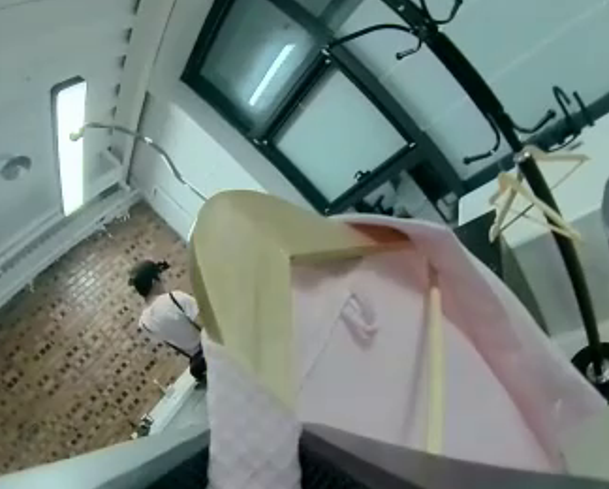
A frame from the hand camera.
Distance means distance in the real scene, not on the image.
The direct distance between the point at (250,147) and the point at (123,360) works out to 216 centimeters.
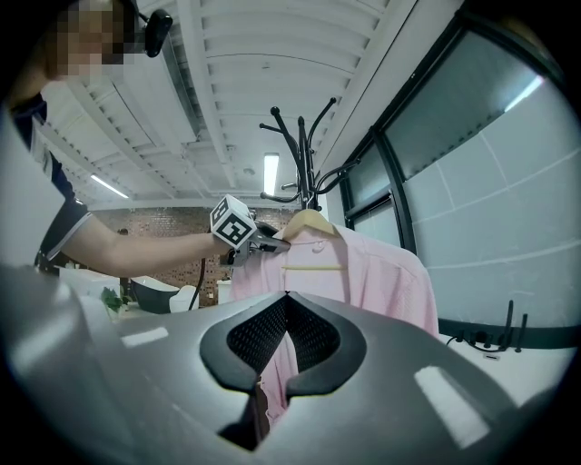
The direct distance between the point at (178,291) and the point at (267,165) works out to 298 centimeters.
